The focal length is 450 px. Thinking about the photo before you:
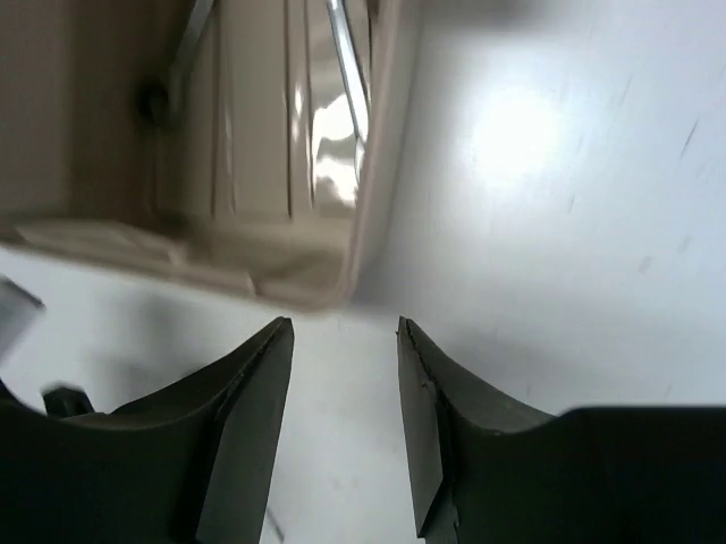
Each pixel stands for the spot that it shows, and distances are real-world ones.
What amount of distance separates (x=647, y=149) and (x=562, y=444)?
0.872 feet

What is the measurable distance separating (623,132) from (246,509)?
0.26 meters

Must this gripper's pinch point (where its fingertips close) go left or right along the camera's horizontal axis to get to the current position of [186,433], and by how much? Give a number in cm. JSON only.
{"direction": "left", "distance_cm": 1.8}

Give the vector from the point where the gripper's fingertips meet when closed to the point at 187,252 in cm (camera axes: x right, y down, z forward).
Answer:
(-9.2, -3.1, 9.8)

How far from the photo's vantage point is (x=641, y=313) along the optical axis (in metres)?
0.25

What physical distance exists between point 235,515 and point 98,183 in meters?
0.27

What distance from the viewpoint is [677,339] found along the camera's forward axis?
0.25 m

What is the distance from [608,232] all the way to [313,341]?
20.0cm

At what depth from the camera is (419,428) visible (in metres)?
0.09

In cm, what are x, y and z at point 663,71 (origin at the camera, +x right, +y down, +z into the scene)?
(16.2, -11.2, 23.7)

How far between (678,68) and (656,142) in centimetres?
3.9

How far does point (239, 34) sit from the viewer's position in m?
0.30

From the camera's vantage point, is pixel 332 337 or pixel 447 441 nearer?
pixel 447 441

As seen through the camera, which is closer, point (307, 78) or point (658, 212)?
point (658, 212)

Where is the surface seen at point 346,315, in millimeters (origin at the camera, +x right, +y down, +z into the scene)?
(-12, 25, 306)

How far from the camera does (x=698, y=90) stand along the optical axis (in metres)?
0.23

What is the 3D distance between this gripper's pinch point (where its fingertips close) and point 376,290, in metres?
0.15

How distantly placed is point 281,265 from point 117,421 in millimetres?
197

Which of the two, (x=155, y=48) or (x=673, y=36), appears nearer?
(x=673, y=36)

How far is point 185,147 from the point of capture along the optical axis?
1.047 ft

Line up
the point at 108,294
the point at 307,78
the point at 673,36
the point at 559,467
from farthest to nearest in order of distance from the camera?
1. the point at 108,294
2. the point at 307,78
3. the point at 673,36
4. the point at 559,467

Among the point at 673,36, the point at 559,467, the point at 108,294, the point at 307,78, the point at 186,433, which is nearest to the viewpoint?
the point at 559,467

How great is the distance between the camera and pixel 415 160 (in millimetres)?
280

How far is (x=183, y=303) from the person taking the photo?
34.4cm

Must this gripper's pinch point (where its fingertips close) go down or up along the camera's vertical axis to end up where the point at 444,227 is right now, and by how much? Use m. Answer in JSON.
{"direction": "up", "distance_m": 0.049}

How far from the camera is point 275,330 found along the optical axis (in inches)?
5.10

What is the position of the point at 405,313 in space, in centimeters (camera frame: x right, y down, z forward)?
(2.8, 2.3, 29.4)
